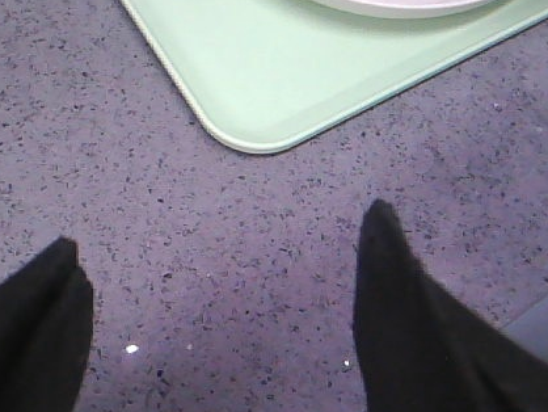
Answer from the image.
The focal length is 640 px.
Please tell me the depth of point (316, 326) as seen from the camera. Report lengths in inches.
12 in
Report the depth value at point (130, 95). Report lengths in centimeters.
33 cm
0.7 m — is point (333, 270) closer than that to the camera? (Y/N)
Y
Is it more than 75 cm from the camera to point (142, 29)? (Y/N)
N
